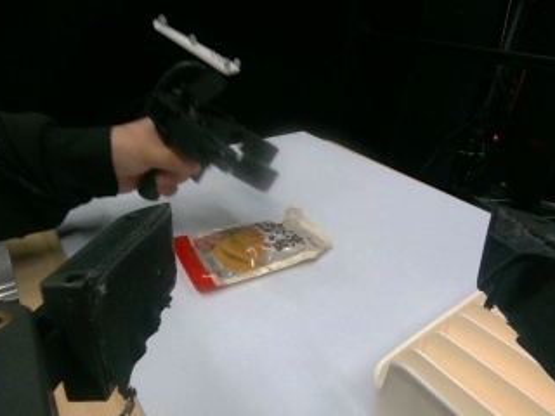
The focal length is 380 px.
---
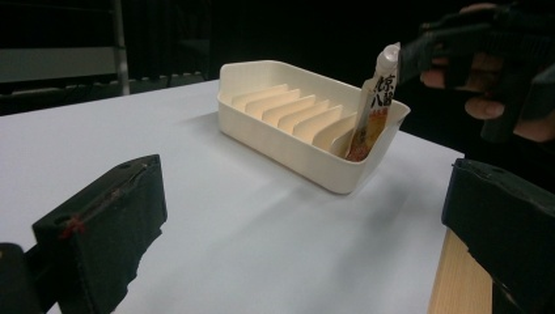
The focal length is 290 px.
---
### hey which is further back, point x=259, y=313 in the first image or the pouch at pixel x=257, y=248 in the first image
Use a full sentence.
From the camera's viewpoint, the farther of point x=259, y=313 in the first image and the pouch at pixel x=257, y=248 in the first image is the pouch at pixel x=257, y=248 in the first image.

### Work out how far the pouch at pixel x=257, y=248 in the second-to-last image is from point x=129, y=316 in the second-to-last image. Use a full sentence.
distance from the pouch at pixel x=257, y=248 in the second-to-last image to point x=129, y=316 in the second-to-last image is roughly 31.6 cm

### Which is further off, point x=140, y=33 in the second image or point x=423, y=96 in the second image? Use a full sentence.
Depth comparison of point x=140, y=33 in the second image and point x=423, y=96 in the second image: the farther is point x=140, y=33 in the second image.

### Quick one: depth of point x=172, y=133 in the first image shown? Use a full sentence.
Point x=172, y=133 in the first image shown has a depth from the camera of 34.6 cm.

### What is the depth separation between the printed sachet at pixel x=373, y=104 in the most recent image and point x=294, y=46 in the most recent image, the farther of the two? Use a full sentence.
Point x=294, y=46 in the most recent image is farther from the camera than the printed sachet at pixel x=373, y=104 in the most recent image by 82.1 cm.

